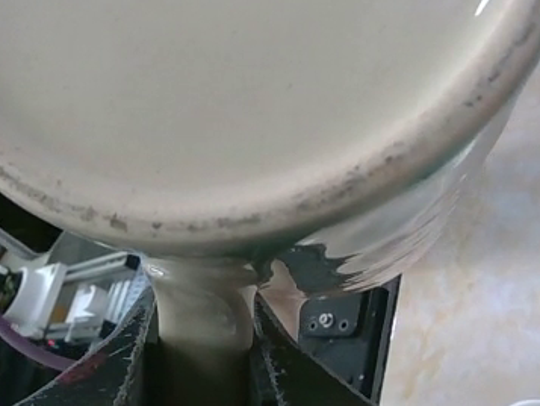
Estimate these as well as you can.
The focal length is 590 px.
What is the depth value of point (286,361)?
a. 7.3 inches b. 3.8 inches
b

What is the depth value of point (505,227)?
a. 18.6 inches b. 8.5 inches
a

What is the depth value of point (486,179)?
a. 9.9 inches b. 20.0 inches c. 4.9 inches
b

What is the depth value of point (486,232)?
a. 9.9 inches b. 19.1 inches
b

